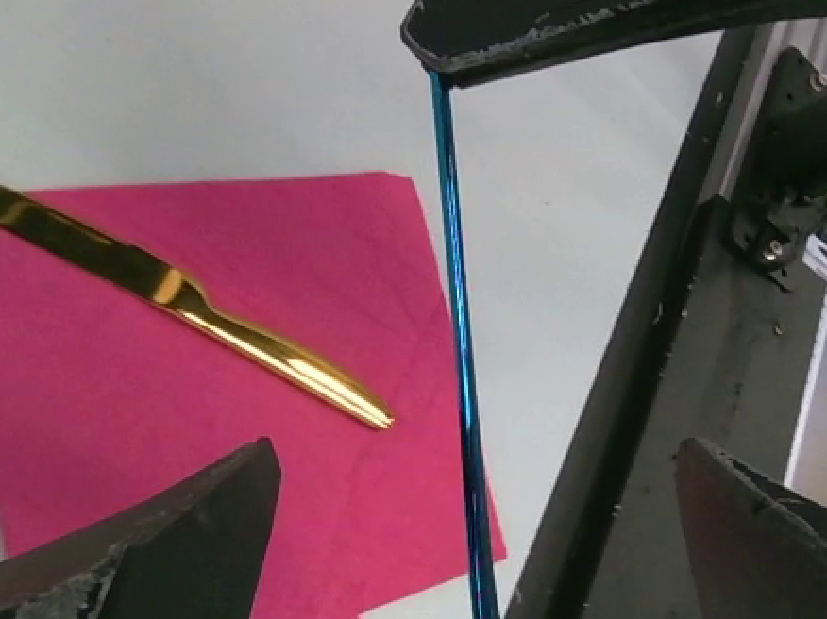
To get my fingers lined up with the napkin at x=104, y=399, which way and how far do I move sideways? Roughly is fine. 6 inches to the left
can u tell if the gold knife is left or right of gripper Left
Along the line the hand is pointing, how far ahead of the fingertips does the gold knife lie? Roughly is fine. 5 inches
